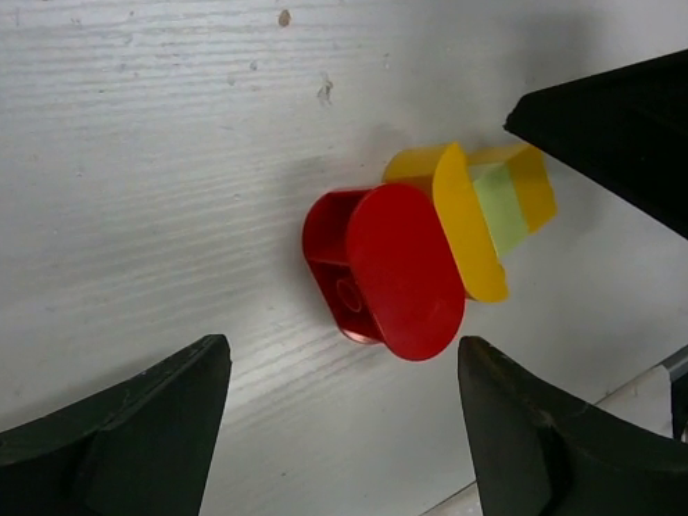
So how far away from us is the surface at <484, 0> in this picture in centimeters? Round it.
23 centimetres
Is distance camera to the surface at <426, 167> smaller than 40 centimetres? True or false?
true
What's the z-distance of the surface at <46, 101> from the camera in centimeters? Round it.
15 centimetres
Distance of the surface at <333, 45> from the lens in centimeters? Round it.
20 centimetres
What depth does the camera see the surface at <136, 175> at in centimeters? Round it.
17 centimetres
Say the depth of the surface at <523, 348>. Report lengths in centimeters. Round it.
26 centimetres
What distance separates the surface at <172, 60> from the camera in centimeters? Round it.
17 centimetres
